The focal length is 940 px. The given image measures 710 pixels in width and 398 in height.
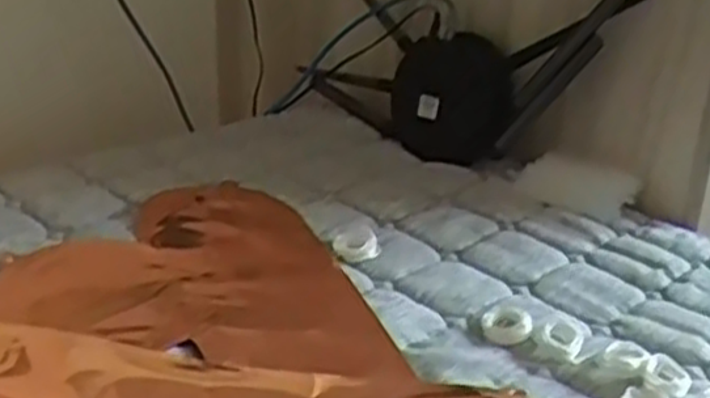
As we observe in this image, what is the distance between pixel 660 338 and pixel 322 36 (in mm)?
472

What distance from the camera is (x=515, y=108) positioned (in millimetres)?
754

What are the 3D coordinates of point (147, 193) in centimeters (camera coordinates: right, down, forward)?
(-15.7, -0.4, 72.0)

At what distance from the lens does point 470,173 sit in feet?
2.492

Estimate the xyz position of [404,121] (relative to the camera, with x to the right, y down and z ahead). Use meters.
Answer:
(0.043, -0.068, 0.823)

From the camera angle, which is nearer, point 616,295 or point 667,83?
point 616,295

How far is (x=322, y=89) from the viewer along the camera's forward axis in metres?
0.903

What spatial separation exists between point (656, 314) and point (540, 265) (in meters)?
0.087

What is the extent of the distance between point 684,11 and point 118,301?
0.437m

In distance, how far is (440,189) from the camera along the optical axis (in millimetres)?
750

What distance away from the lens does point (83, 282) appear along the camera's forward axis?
0.609 metres

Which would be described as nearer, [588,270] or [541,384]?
[541,384]

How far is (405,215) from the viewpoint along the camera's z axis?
0.700 meters

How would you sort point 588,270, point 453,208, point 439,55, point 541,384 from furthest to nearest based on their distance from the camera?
point 439,55 > point 453,208 > point 588,270 > point 541,384

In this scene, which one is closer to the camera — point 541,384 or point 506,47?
point 541,384

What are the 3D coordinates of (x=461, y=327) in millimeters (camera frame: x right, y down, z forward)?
(66, 80, 579)

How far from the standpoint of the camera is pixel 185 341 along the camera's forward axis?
54.5 cm

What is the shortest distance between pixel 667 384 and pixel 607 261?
0.154 metres

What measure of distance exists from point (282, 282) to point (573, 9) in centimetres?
30.7

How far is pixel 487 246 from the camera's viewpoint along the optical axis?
0.666 metres

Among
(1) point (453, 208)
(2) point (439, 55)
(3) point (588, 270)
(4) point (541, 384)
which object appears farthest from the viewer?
(2) point (439, 55)

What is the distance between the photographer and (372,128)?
856 millimetres

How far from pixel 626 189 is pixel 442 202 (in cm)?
14.3
